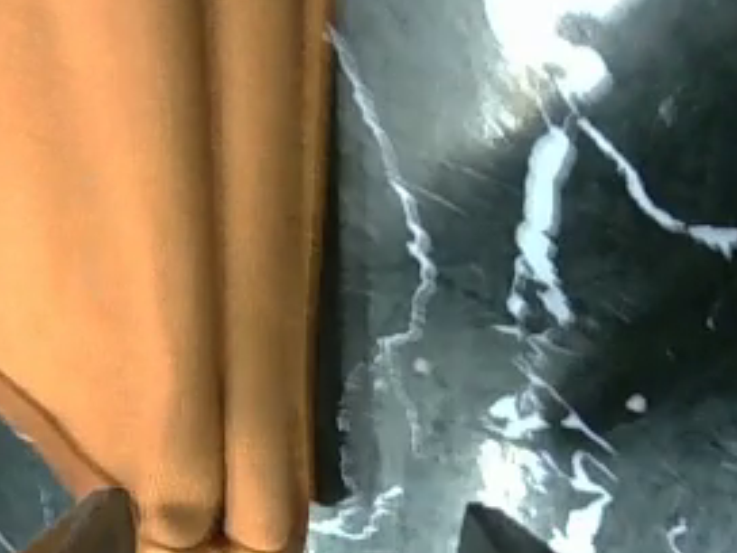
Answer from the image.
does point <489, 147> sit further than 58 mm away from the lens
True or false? true
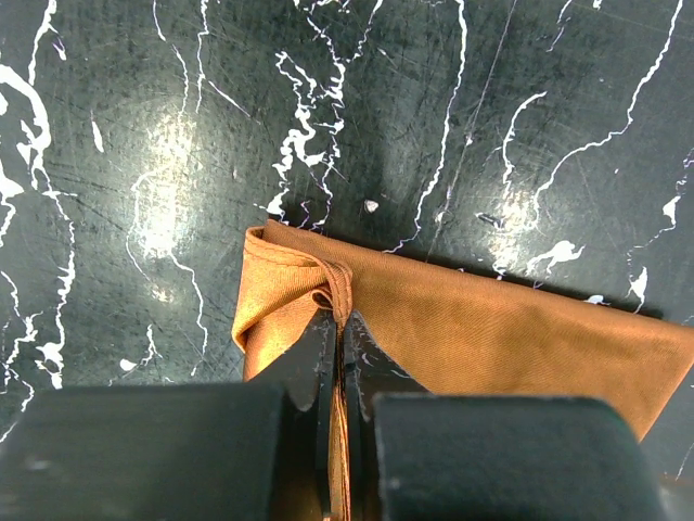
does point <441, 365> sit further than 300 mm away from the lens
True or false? false
